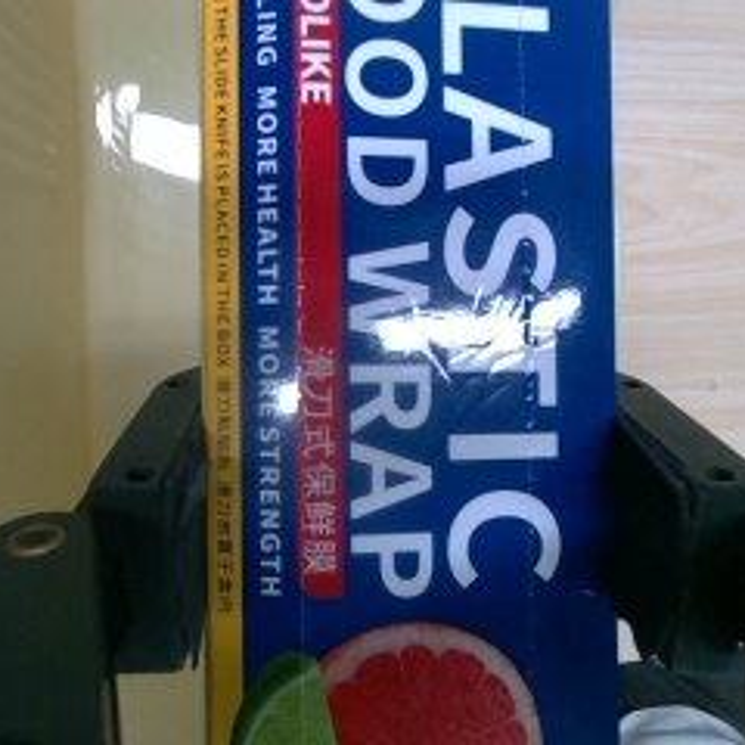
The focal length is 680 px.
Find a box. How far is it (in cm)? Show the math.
Location: (408, 116)
Edges: (207, 373), (614, 370)
Span in the image = √((614 - 207)² + (373 - 370)²) = 407 px
Physical span ≈ 5.3 cm
Depth = focal length × physical span / span in the image = 680 × 5.3 / 407 = 8.9 cm
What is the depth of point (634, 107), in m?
0.313
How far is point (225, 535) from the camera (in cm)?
8.3
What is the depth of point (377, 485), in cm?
8.4
